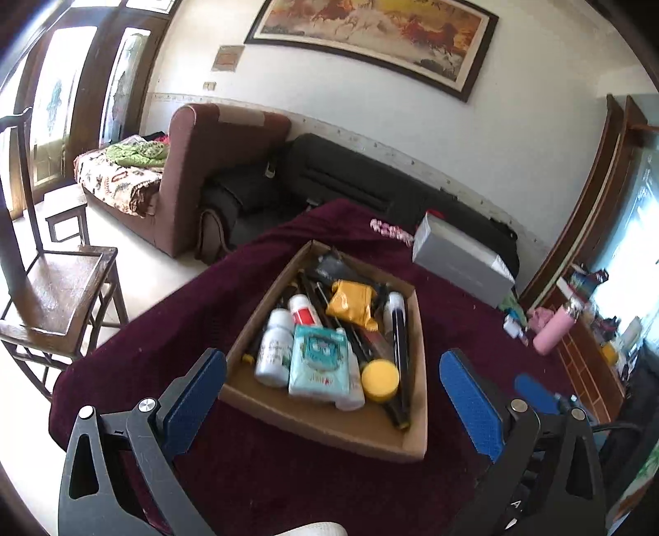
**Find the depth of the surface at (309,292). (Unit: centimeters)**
34.4 cm.

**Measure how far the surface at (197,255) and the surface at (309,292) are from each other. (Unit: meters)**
1.319 m.

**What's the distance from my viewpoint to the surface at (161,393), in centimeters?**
16.3 cm.

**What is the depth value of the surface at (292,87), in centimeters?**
152.1 cm.

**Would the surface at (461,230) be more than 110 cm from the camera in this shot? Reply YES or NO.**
YES.

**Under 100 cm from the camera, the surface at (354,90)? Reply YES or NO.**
NO.

